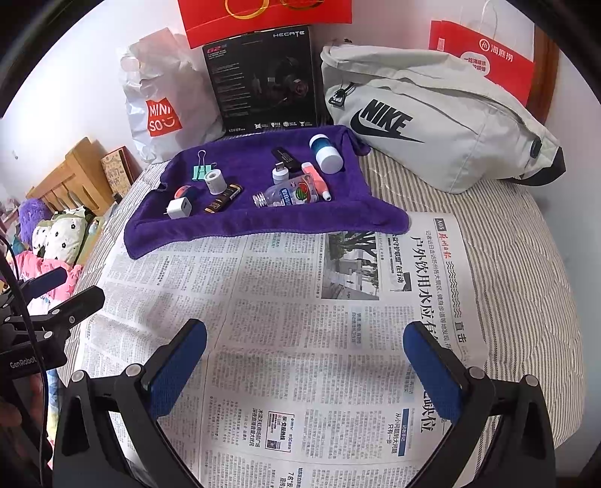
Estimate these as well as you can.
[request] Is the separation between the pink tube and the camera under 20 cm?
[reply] No
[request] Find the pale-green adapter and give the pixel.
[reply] Not in the image
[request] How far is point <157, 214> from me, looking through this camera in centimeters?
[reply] 31.6 cm
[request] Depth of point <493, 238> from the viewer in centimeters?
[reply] 24.9 cm
